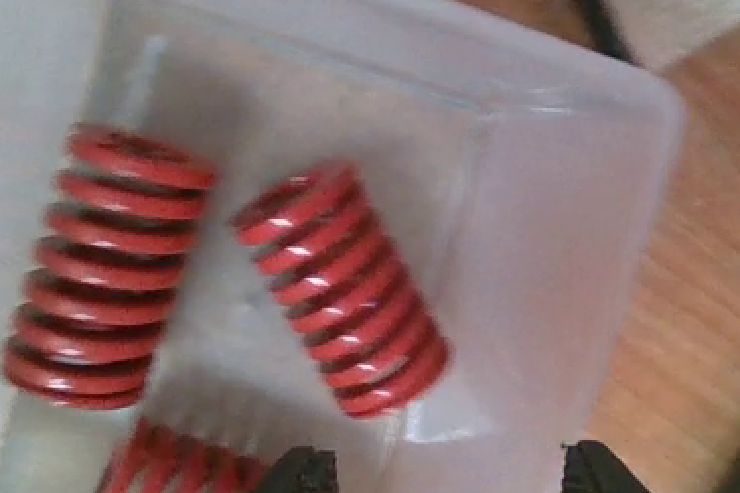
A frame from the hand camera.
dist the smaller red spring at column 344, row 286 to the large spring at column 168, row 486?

The distance of the smaller red spring at column 344, row 286 from the large spring at column 168, row 486 is about 0.057 meters.

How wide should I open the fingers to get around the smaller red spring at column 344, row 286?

The true width of the smaller red spring at column 344, row 286 is 0.026 meters.

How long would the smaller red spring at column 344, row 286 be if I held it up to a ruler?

The estimated length of the smaller red spring at column 344, row 286 is 0.055 meters.

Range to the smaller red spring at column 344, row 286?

In this image, the depth of the smaller red spring at column 344, row 286 is roughly 0.159 meters.

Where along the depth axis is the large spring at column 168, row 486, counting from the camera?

Relative to the camera, the large spring at column 168, row 486 sits at a depth of 0.162 meters.

